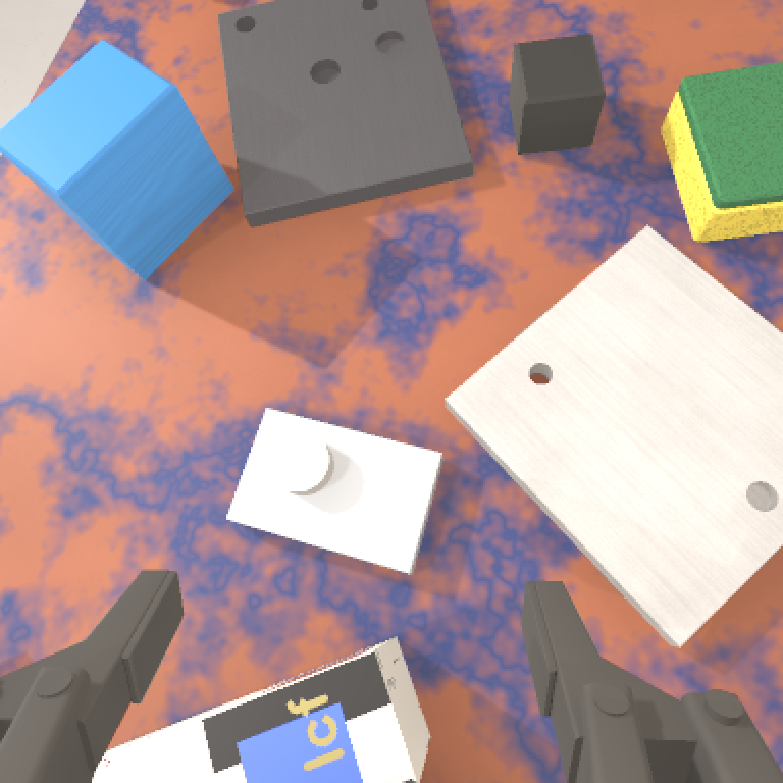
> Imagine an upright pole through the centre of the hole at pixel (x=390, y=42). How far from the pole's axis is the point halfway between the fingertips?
9.4 inches.
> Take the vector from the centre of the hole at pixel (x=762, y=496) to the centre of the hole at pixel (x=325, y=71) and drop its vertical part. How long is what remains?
9.7 inches.
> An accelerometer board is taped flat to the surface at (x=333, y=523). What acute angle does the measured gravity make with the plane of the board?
90°.
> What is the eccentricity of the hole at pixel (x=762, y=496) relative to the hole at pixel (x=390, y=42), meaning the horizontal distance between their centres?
9.5 inches.
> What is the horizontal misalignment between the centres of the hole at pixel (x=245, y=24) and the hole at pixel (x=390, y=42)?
2.8 inches.
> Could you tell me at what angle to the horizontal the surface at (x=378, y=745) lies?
0°.
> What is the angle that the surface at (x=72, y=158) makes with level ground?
0°.
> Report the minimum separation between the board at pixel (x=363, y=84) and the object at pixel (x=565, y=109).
0.8 inches.
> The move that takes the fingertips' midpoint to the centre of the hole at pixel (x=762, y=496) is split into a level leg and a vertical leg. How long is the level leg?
4.8 inches.
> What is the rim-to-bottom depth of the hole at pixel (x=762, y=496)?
0.2 inches.
